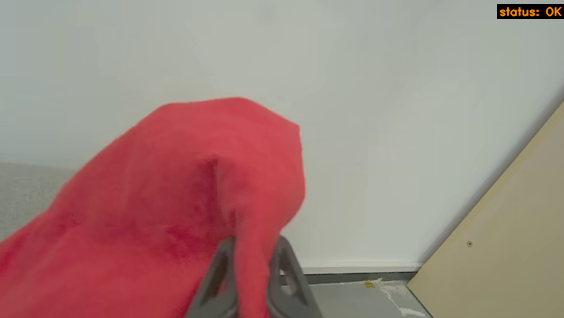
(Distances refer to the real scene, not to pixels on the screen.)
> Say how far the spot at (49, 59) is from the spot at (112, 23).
Roughly 83 mm.
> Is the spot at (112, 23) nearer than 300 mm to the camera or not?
No.
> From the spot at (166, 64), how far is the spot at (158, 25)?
Roughly 44 mm.
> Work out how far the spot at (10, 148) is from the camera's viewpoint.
Roughly 467 mm.
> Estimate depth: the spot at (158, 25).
Roughly 452 mm.
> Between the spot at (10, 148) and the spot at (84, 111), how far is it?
Roughly 102 mm.
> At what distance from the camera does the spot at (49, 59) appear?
Roughly 446 mm.
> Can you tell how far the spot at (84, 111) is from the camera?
Roughly 480 mm.
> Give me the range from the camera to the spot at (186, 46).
Roughly 469 mm.
